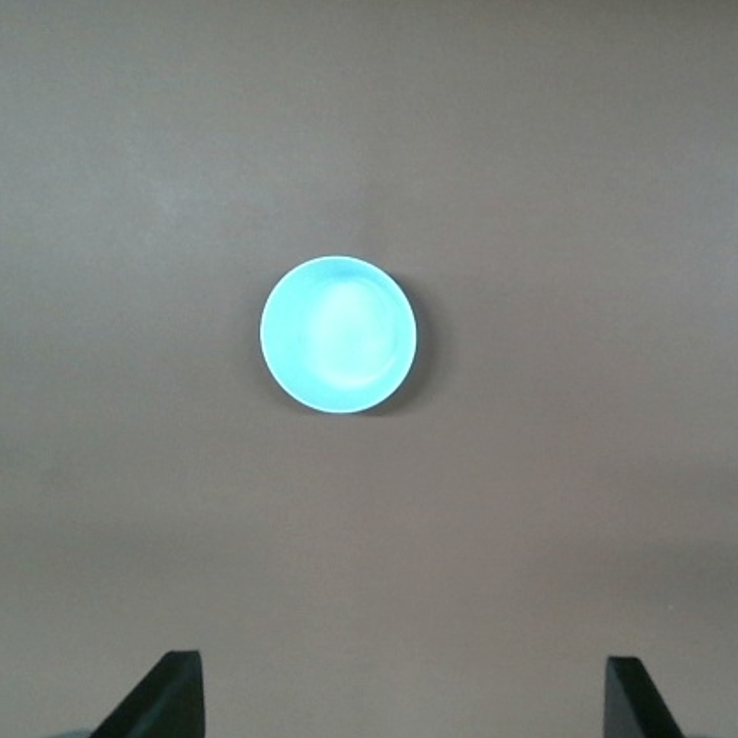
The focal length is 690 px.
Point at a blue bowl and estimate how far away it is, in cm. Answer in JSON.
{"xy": [340, 337], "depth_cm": 56.4}
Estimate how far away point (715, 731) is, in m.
0.611
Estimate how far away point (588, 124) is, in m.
0.535
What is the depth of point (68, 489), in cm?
59.7
